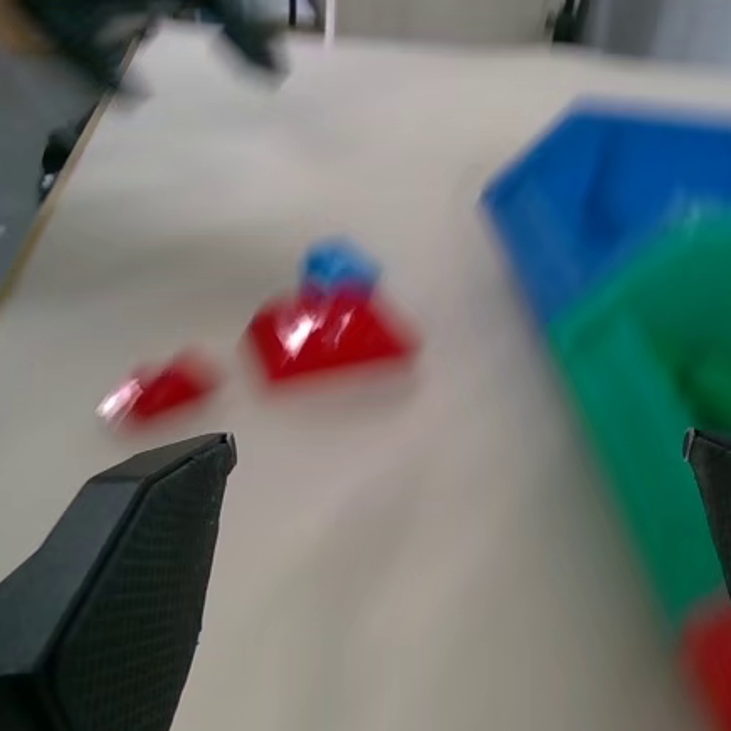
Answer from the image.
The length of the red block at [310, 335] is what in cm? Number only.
6.0
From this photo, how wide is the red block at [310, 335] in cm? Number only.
2.9
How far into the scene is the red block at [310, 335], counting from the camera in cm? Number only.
26.0
